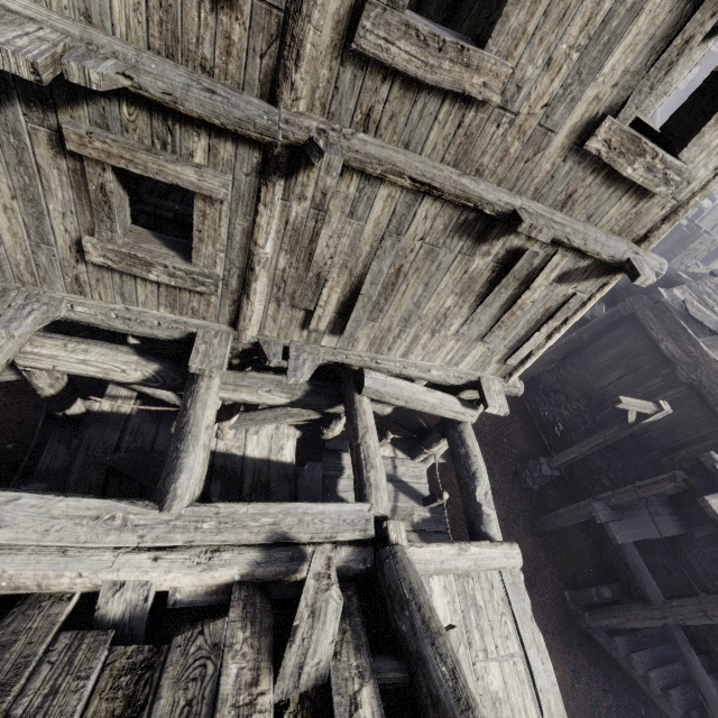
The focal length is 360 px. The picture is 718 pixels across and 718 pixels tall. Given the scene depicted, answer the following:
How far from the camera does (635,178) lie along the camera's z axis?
3.74 m

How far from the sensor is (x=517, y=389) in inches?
264

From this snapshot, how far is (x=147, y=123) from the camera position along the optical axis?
10.3ft

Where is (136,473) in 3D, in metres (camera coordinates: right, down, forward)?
(-3.76, 1.94, 6.07)

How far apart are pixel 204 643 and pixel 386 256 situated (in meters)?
3.99

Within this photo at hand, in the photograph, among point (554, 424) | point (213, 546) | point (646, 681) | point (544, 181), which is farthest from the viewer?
point (554, 424)

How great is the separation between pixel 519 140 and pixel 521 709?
5.99m

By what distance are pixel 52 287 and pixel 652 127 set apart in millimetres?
7547

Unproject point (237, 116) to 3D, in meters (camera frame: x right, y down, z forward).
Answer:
(-1.02, -2.04, 3.01)

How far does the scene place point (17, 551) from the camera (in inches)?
112

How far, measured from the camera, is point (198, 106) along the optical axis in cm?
294

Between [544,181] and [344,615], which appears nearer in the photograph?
[344,615]

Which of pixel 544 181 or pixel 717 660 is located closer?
pixel 544 181

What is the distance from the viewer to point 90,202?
3.56 m

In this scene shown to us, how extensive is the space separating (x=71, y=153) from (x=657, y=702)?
1346cm

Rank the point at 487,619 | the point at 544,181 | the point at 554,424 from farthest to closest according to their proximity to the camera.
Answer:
1. the point at 554,424
2. the point at 487,619
3. the point at 544,181

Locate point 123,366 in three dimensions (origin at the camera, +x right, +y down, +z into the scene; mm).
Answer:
(-3202, 99, 4891)

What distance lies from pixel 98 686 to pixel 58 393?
4.51 metres

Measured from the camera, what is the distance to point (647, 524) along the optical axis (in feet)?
29.0

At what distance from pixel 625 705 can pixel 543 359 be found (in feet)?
31.1

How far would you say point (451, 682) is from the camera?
8.93 ft

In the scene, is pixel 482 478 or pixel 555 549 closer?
pixel 482 478

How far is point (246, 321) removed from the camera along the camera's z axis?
477 centimetres
